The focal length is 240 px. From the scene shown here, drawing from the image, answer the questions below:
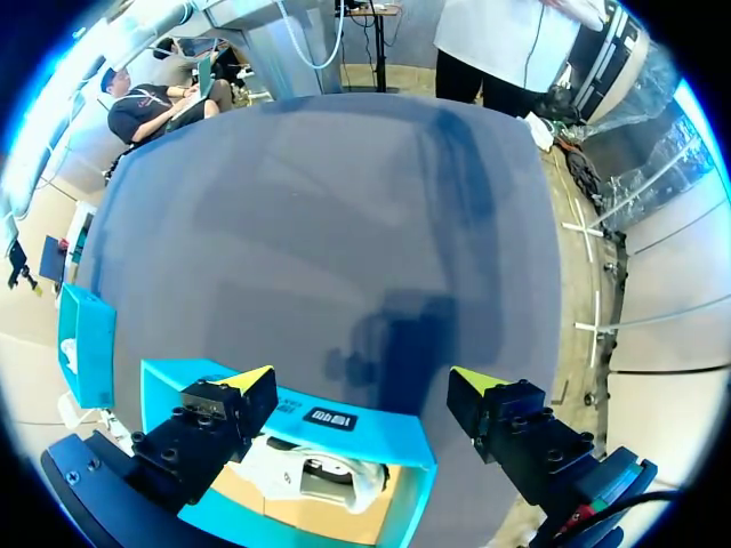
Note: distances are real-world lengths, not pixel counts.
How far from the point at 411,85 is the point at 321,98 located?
162.5 cm

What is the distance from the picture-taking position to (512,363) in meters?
0.296

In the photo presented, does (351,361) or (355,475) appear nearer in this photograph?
(355,475)

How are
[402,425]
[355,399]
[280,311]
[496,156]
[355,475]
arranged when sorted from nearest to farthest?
[355,475], [402,425], [355,399], [280,311], [496,156]

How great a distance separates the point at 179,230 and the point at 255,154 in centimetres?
23.9

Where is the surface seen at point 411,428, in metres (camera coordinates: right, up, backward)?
(0.057, -0.176, -0.242)

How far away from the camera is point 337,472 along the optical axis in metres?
0.237

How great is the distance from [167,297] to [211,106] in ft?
4.155

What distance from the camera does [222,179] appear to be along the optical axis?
0.435 meters

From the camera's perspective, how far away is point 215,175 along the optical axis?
0.443 meters

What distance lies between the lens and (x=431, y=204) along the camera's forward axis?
1.210ft

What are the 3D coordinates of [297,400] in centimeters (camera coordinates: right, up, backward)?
(-8.8, -16.0, -28.4)

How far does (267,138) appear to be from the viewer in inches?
17.70

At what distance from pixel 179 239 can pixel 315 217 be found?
32.5 centimetres

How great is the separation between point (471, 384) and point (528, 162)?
1.659ft

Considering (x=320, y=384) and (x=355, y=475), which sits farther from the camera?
(x=320, y=384)

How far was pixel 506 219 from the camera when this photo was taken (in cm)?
35.1

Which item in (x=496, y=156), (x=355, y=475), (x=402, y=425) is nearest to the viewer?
(x=355, y=475)

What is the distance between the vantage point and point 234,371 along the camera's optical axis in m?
0.326

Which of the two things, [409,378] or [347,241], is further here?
[347,241]

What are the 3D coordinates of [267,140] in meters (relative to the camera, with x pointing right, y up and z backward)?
(-0.214, 0.310, -0.447)

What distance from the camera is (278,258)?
0.371 meters

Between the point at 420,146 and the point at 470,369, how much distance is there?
0.395 m
